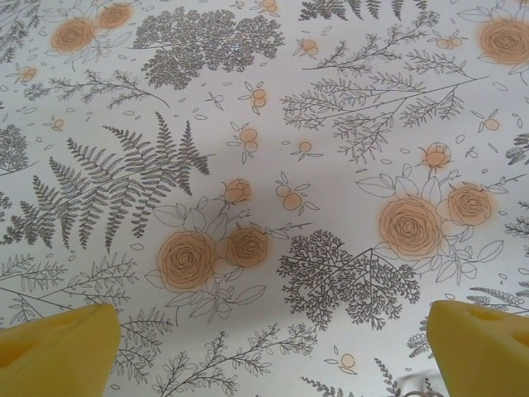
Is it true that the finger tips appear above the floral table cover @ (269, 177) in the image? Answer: no
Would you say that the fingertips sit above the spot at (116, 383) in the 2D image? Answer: yes
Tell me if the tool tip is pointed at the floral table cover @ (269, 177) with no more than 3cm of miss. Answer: yes
